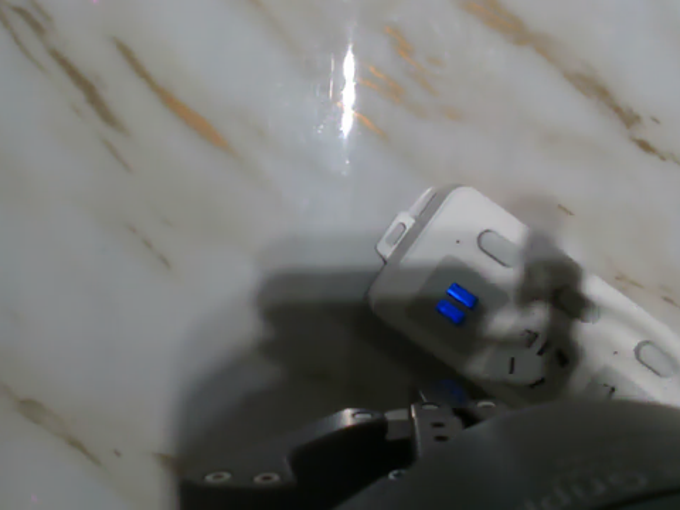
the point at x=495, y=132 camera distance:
30.1 centimetres
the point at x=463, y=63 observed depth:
29.8 centimetres
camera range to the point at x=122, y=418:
30.7 centimetres
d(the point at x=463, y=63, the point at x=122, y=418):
23.3 centimetres
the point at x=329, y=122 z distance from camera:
29.8 centimetres
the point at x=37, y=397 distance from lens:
30.5 centimetres
